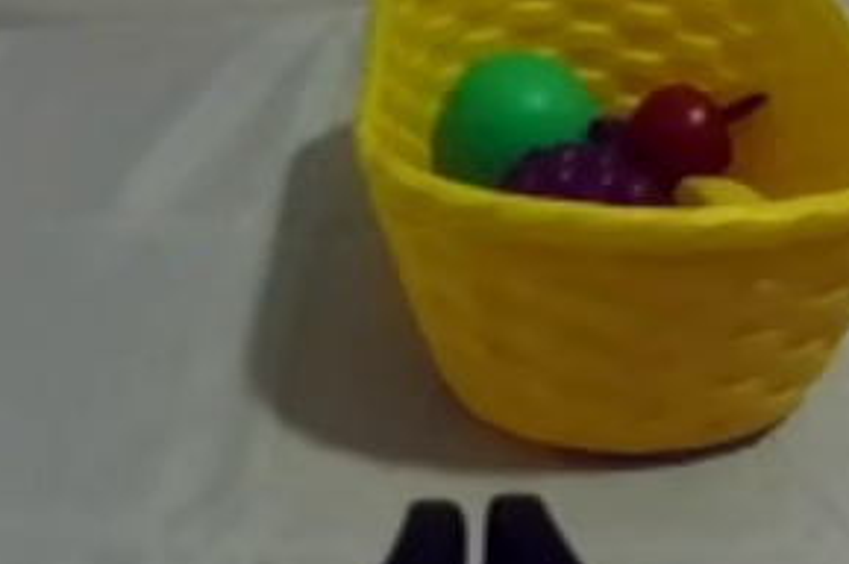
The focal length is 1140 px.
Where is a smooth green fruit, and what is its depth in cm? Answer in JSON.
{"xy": [518, 107], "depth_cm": 46.6}
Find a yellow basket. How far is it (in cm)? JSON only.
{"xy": [636, 327], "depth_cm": 34.1}
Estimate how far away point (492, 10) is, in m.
0.51
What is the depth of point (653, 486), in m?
0.37
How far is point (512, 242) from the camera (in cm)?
32.4
